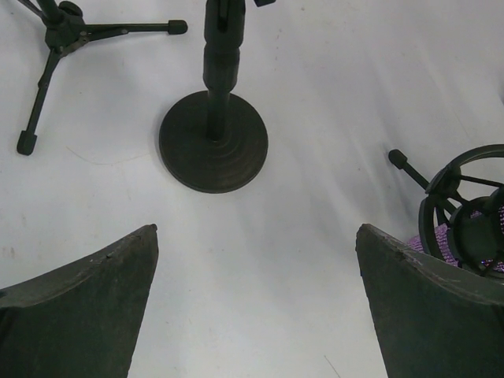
The Euclidean distance from the gripper fingertips to the tripod legs at (53, 46) is 30 cm.
Centering the tool tip on the round-base stand at (211, 145) calls for a sideways translation of 5 cm left.
